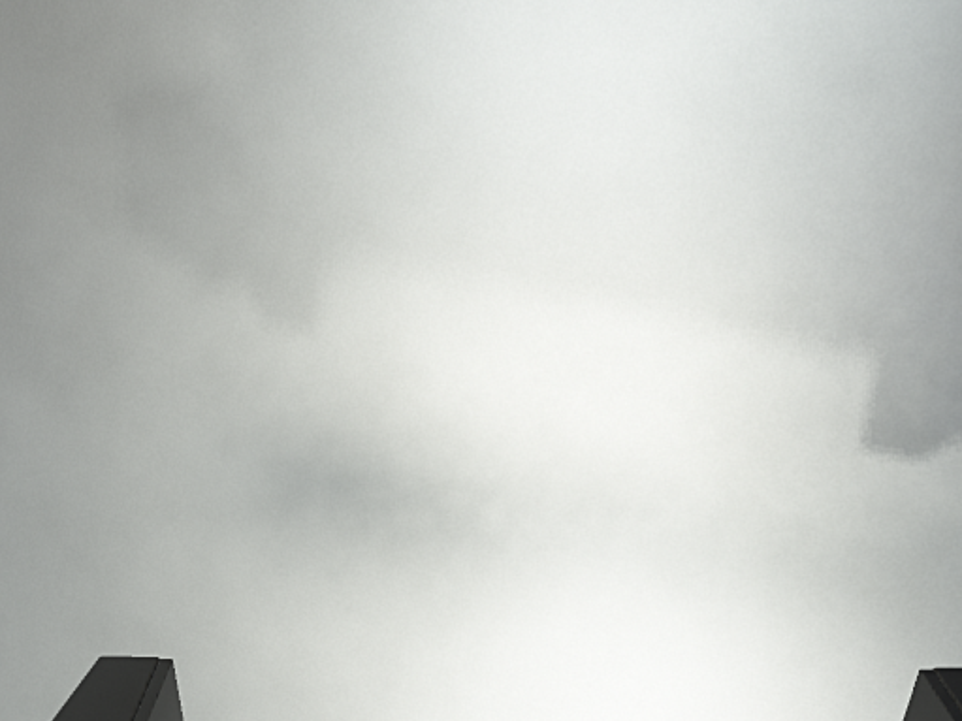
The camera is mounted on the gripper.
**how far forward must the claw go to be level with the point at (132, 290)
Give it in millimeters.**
106 mm

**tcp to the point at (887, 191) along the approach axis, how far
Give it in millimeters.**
75 mm

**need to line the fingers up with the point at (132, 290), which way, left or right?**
Left

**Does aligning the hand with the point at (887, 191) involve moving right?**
Yep

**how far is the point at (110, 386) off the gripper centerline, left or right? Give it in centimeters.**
Left 10 cm

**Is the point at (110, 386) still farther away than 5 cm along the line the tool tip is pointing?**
Yep

